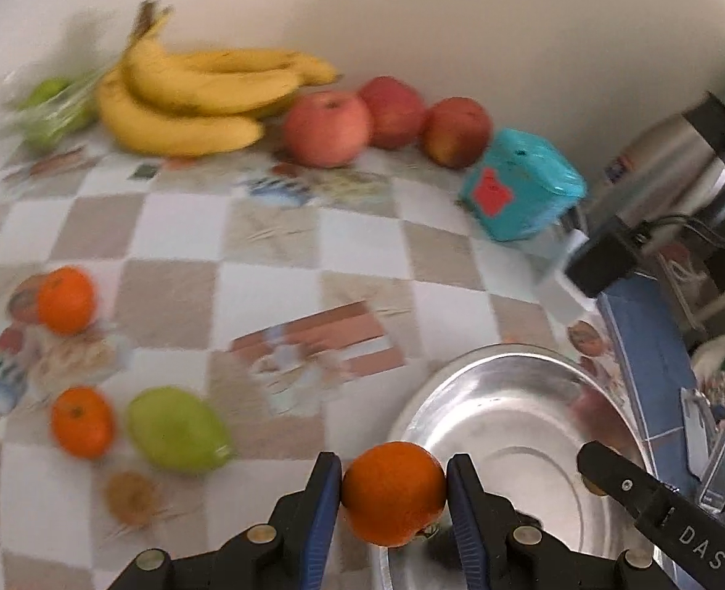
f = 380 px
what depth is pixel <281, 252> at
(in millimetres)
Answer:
255
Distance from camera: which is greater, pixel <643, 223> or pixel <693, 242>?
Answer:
pixel <693, 242>
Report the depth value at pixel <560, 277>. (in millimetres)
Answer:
300
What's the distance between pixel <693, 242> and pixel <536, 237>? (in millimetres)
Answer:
404
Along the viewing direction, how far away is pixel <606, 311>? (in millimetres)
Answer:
348
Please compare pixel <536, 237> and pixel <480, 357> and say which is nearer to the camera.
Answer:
pixel <480, 357>
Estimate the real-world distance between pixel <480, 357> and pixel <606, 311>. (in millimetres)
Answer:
235
